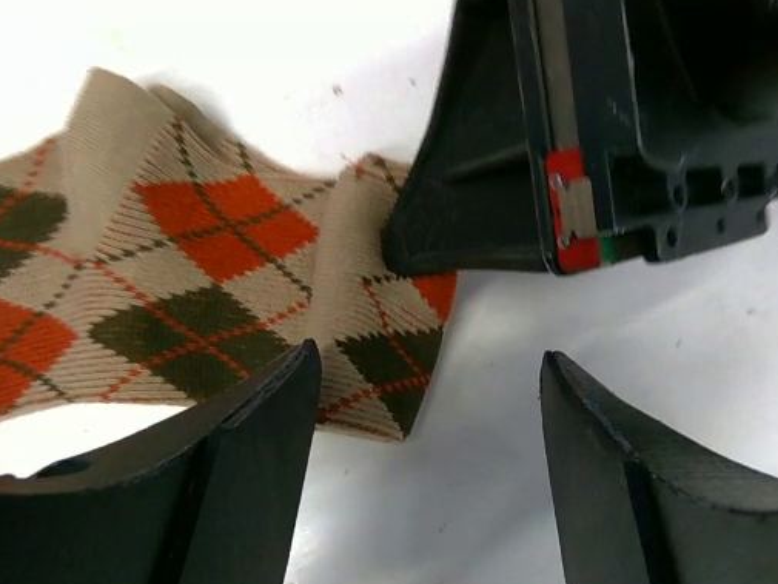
TCP approach offset of the brown argyle sock:
3.9cm
the brown argyle sock offset from gripper (L/R):
Left: 8.7cm
